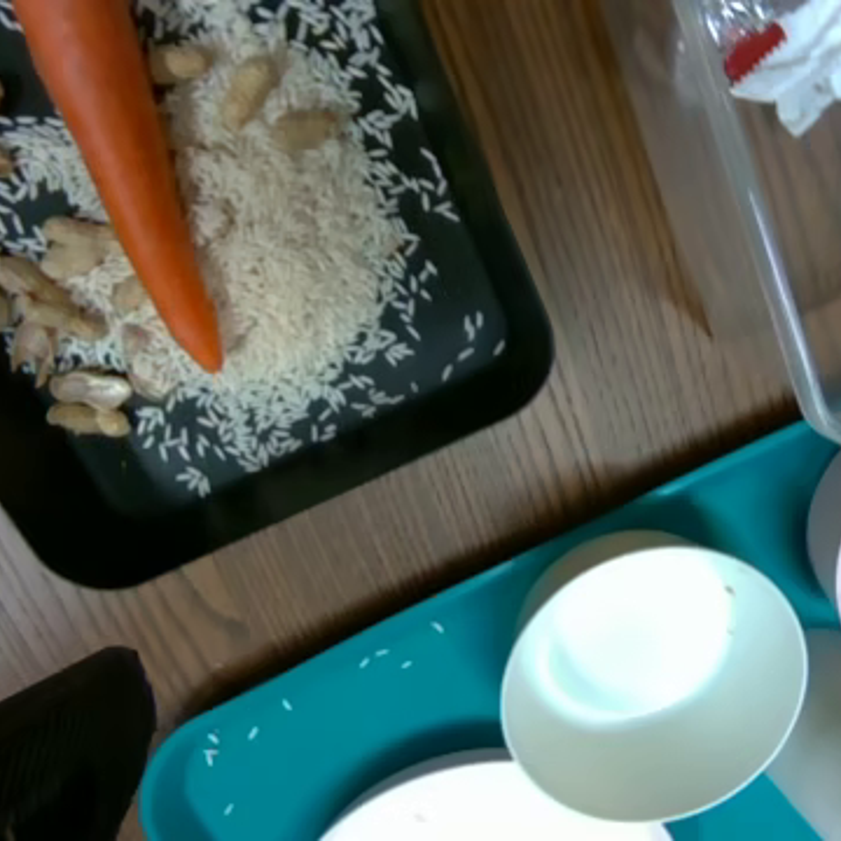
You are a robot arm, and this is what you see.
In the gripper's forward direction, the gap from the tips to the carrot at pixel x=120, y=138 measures 17.3 centimetres.
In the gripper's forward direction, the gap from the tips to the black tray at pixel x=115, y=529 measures 16.3 centimetres.
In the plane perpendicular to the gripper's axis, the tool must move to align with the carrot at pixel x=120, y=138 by 12.0 centimetres left and 4.9 centimetres up.
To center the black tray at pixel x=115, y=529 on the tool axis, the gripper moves 14.8 centimetres left and 8.7 centimetres down.
